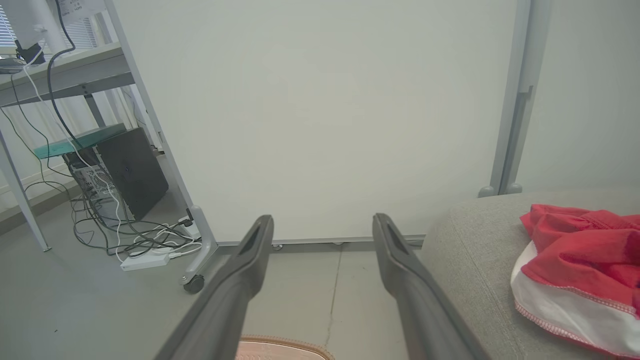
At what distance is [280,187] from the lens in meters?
0.785

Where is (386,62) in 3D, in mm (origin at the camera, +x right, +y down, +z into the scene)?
(164, -289, 595)

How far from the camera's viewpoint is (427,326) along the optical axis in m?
0.062

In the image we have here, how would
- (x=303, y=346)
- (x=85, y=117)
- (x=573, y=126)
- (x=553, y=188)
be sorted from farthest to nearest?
(x=85, y=117) > (x=553, y=188) > (x=573, y=126) > (x=303, y=346)

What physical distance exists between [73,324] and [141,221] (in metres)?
0.695

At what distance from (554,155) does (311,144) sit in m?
0.659

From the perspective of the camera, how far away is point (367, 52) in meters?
0.589

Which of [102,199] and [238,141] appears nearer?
[238,141]

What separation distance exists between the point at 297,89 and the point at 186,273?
0.673 metres

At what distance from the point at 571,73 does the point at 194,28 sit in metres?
0.917

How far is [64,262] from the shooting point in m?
1.097

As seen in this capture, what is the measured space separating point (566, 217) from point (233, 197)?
2.596ft

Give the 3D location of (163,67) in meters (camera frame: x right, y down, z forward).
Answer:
(-0.419, -0.310, 0.656)

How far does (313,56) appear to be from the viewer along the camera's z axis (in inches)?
23.85

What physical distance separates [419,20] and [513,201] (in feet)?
1.418

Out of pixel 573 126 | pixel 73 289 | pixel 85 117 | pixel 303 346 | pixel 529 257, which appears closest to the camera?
pixel 529 257

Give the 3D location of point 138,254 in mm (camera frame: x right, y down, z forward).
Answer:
(-742, 301, 1005)

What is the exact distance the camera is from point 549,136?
2.047 feet

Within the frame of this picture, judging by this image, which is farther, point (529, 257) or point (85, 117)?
point (85, 117)

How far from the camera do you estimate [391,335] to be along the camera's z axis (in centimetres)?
58.1

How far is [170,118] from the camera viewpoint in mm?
721

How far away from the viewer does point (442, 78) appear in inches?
23.46

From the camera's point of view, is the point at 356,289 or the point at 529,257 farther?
the point at 356,289
